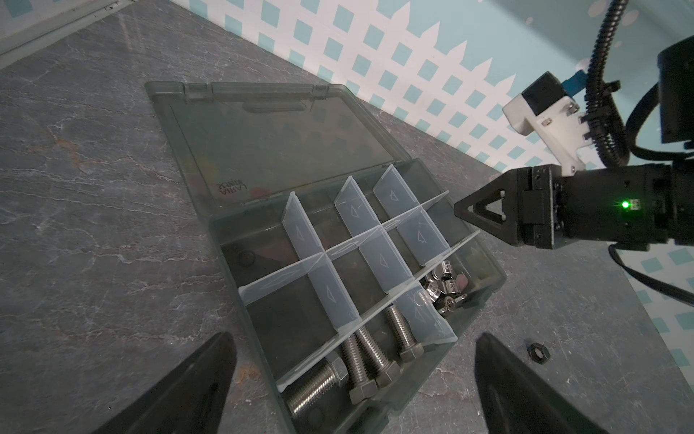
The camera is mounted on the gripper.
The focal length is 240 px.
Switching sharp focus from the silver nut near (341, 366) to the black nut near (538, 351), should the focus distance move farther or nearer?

farther

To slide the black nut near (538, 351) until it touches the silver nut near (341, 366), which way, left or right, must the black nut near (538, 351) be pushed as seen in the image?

left

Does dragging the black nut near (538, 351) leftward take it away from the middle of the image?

no

